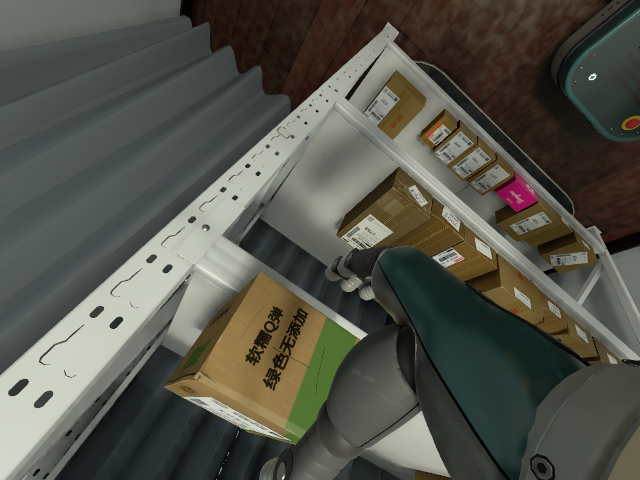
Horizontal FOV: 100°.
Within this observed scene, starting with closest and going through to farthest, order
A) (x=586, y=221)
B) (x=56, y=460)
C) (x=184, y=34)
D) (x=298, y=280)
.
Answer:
(x=56, y=460) → (x=298, y=280) → (x=184, y=34) → (x=586, y=221)

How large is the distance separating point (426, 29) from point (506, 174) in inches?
27.09

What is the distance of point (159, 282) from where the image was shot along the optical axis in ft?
0.837

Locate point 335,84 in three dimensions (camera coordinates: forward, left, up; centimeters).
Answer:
(63.4, -3.6, 36.6)

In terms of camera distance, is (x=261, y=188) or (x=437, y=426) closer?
(x=437, y=426)

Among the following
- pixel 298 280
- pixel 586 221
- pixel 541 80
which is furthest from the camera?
pixel 586 221

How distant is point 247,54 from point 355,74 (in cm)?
100.6

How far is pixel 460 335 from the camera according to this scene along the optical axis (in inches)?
2.94

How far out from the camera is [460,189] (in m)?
1.335

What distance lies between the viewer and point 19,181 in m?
0.688

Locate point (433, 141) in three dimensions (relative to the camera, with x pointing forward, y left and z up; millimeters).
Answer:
(1148, -484, 420)

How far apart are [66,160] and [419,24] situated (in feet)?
4.447

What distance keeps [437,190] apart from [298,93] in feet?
3.728

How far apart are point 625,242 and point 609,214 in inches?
7.12

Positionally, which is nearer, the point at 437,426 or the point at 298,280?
the point at 437,426

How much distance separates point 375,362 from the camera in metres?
0.091

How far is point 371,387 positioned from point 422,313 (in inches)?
1.18

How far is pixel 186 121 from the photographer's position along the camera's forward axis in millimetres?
1015

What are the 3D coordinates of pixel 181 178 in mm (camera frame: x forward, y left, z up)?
(909, 467, 208)

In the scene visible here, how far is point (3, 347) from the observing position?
1.788 feet

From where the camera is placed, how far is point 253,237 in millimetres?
1001

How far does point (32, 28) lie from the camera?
0.848 m
